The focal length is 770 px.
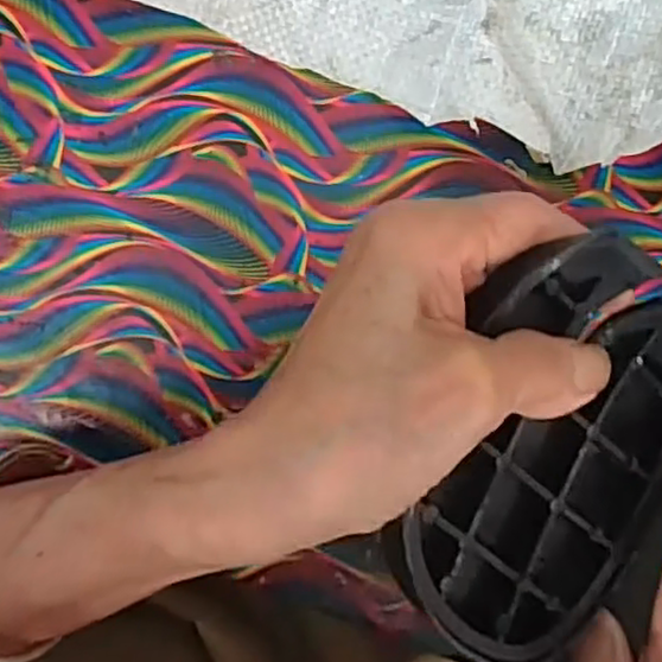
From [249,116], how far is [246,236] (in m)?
0.047

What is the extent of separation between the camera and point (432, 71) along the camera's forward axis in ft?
0.926

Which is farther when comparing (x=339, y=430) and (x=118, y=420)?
(x=118, y=420)

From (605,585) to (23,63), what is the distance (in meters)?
0.274

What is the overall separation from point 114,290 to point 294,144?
87 mm

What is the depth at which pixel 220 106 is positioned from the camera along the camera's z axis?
29.7cm

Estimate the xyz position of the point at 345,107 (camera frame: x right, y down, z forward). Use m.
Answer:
(0.006, -0.089, 0.298)

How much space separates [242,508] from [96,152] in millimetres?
159

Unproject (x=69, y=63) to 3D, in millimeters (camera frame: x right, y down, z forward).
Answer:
(-100, -104, 293)

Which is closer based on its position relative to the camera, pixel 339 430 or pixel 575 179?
pixel 339 430

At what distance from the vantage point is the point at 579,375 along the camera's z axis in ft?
0.744

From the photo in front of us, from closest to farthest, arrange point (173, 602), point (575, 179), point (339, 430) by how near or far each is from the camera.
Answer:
1. point (339, 430)
2. point (575, 179)
3. point (173, 602)

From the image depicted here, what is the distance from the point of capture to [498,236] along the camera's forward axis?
22.0 cm

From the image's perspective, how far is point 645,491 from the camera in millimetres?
252

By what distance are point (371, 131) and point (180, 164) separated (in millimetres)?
75

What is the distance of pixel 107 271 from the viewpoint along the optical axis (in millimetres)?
300

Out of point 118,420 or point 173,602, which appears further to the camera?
point 173,602

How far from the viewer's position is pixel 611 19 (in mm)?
281

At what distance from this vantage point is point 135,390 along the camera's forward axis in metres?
0.305

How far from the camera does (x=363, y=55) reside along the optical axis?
29.4cm

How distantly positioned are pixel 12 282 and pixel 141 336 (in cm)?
5.1

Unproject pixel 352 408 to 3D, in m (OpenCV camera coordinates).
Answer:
(0.006, 0.017, 0.197)

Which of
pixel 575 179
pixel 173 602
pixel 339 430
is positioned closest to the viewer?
pixel 339 430
